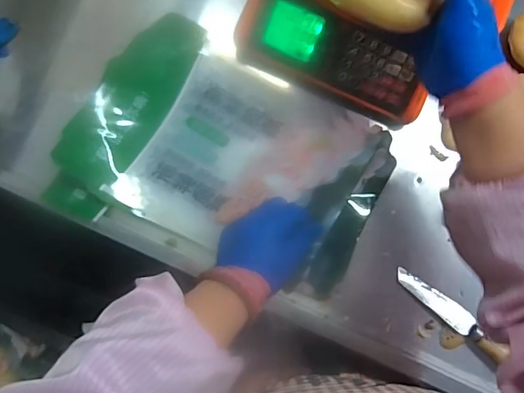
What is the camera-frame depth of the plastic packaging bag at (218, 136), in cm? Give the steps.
Edge pixels: (63, 127), (351, 260)
Real size across the view ≈ 36.4 cm
Apparent size = √((351 - 63)² + (260 - 127)²) = 317 px
Focal length ≈ 450 px
Depth = focal length · real size / apparent size = 450 · 36.4 / 317 = 51.7 cm
